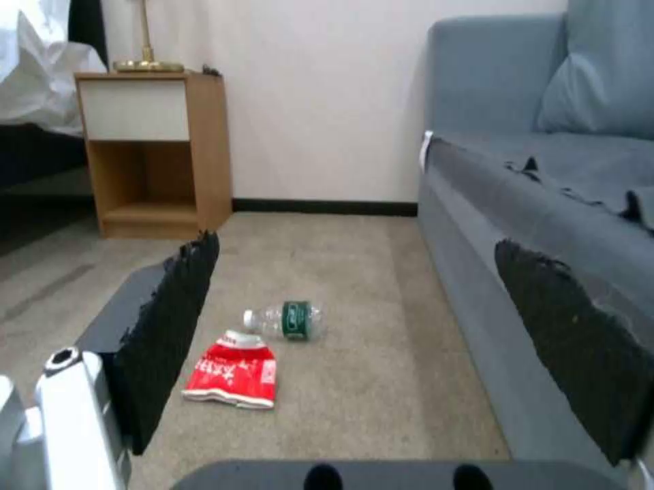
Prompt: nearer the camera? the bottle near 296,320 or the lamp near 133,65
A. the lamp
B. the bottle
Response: B. the bottle

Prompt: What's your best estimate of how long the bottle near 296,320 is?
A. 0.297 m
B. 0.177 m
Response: B. 0.177 m

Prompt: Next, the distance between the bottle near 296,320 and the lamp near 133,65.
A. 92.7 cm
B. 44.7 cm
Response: A. 92.7 cm

